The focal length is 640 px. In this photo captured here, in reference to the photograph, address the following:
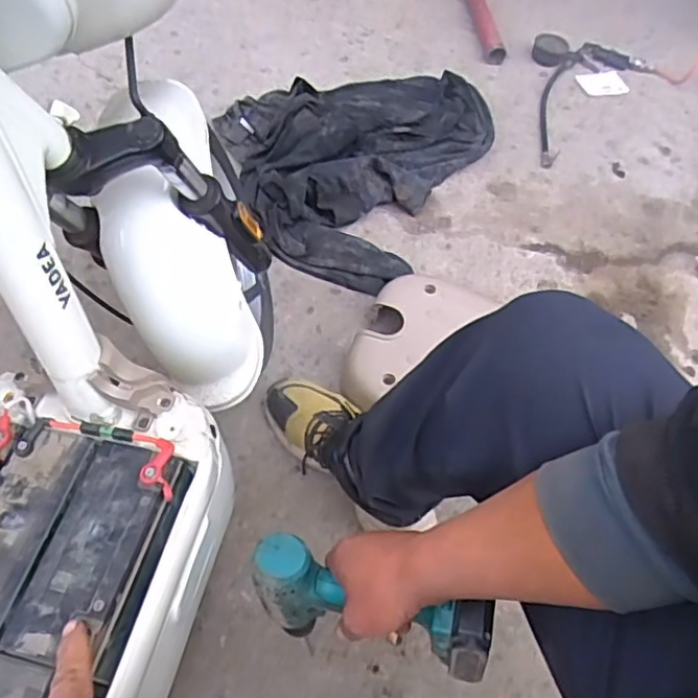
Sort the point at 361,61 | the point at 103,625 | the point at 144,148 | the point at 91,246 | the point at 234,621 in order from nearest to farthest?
the point at 103,625
the point at 144,148
the point at 91,246
the point at 234,621
the point at 361,61

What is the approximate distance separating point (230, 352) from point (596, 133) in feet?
3.09

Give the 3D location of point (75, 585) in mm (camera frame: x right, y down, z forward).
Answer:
(-209, 181, 491)

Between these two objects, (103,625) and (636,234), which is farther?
(636,234)

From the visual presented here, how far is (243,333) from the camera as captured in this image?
726 mm

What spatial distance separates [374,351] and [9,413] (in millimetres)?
454

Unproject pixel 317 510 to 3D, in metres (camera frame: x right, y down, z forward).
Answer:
(-0.041, 0.209, 0.832)

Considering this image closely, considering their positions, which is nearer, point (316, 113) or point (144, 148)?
point (144, 148)

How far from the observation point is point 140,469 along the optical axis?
1.767 ft

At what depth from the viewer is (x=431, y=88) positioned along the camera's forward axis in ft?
4.33

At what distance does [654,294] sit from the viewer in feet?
3.48

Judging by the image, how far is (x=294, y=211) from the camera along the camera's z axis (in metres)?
1.08

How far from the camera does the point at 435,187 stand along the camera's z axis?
1147 millimetres

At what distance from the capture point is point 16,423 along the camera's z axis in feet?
1.96

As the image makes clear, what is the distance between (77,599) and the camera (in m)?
0.48

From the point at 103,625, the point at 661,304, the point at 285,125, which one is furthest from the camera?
the point at 285,125

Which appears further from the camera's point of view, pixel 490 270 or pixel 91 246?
pixel 490 270

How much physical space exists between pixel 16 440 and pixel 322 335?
497 millimetres

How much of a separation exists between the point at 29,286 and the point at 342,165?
696 mm

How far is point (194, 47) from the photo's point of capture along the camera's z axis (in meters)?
1.49

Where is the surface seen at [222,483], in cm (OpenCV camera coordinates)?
(-12.0, 12.7, 60.5)

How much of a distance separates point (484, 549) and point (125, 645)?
290mm

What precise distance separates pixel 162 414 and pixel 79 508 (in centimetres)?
10.6
